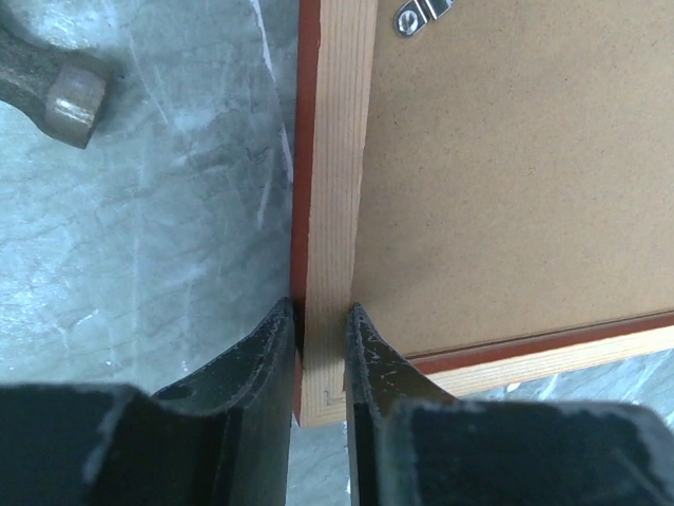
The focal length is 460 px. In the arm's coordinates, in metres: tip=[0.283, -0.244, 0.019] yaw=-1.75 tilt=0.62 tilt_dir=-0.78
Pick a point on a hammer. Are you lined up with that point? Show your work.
Hammer: pixel (2, 64)
Going straight down, the gripper lands at: (316, 299)
Error right in the picture ≈ -0.070 m
Error up in the picture ≈ 0.074 m
Picture right, in the arm's axes = (cos(yaw), sin(yaw)) = (cos(-1.75), sin(-1.75)) = (-0.178, -0.984)
Picture up, in the arm's axes = (-sin(yaw), cos(yaw)) = (0.984, -0.178)
Move = error right * picture right + error up * picture up = -0.070 * (-0.178, -0.984) + 0.074 * (0.984, -0.178) = (0.085, 0.056) m
Goal = tip + move = (0.283, -0.244) + (0.085, 0.056) = (0.368, -0.188) m
Length of the move = sqrt(0.085^2 + 0.056^2) = 0.102 m
Lined up (within 0.02 m)? 0.102 >= 0.02, so no
